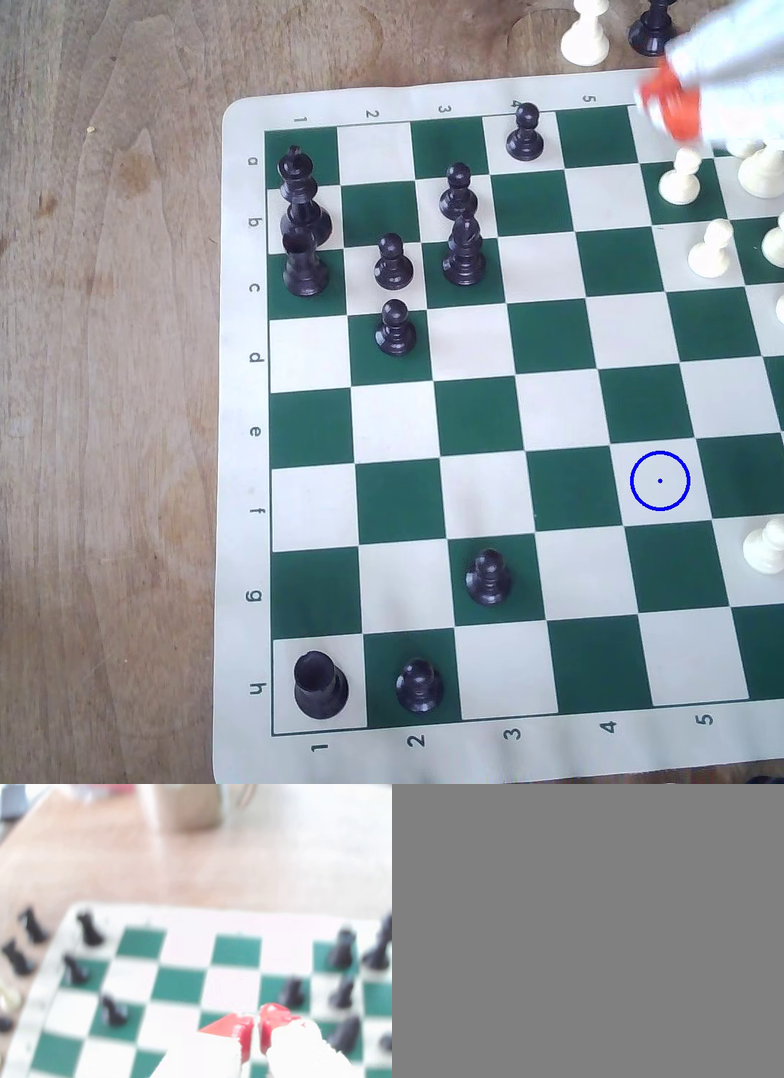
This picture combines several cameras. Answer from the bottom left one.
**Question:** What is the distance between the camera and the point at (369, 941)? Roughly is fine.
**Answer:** 33cm

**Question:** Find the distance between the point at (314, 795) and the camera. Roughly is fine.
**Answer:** 53cm

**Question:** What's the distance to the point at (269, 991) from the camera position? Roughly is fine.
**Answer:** 31cm

